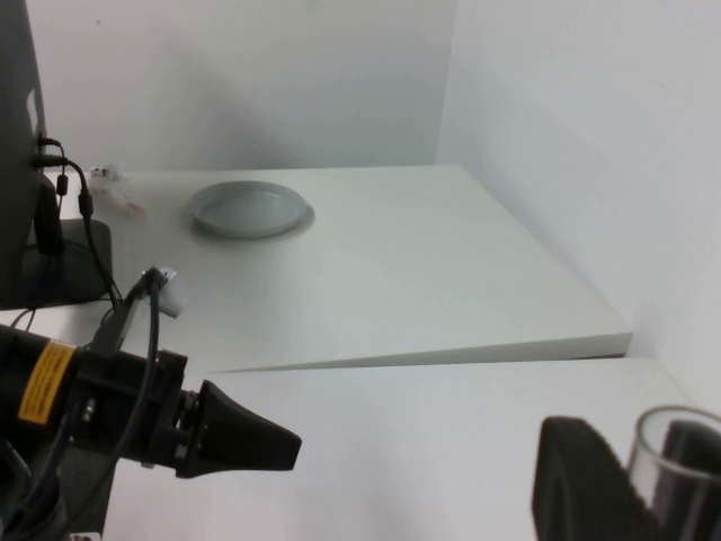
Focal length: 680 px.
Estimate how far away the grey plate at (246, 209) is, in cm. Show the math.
Physical size: about 20.9 cm
Edges: (189, 210), (306, 210)
Apparent size = 306 - 189 = 117 px
Distance from the camera = focal length * physical size / apparent size = 680 * 20.9 / 117 = 121.5 cm
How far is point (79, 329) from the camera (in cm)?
89.3
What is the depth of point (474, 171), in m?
1.48
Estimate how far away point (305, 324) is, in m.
0.91
